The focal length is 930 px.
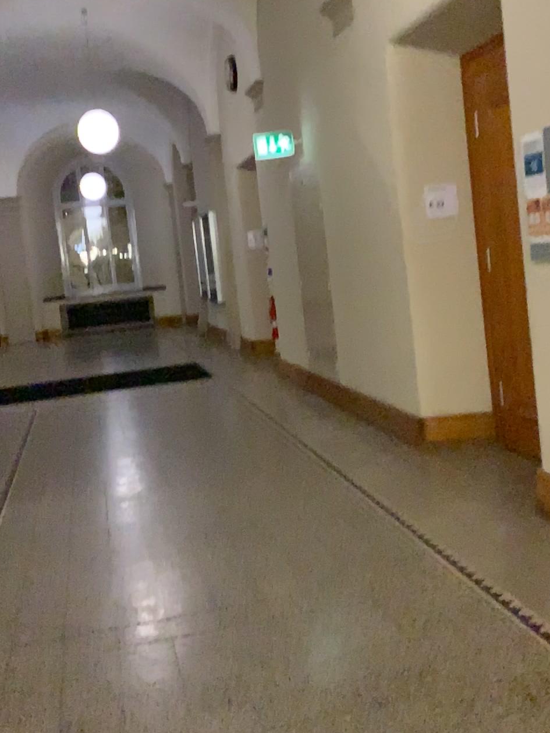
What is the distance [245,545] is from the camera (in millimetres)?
4452

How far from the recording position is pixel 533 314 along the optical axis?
447cm

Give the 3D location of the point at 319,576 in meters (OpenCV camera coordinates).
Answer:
(0.19, 0.88, 3.99)

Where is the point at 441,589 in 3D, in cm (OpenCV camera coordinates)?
(66, 87, 371)

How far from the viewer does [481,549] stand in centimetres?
408

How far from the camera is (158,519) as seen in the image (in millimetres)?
4944

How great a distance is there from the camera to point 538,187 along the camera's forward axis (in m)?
4.11

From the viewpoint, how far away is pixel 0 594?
4.14m

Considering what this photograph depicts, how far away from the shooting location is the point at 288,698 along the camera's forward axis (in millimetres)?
3001

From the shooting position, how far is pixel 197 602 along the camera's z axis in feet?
12.6

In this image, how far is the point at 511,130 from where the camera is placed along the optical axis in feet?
14.1

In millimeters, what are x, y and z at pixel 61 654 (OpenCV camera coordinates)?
(-781, 1054, 3498)
